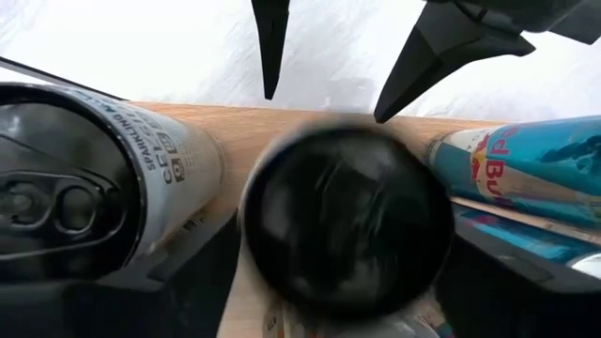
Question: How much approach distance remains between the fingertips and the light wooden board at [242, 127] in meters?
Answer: 0.124 m

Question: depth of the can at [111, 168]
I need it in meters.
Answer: 0.071 m

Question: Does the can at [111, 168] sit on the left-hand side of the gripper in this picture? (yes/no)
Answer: Yes

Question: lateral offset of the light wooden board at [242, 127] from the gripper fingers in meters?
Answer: Left 0.053 m

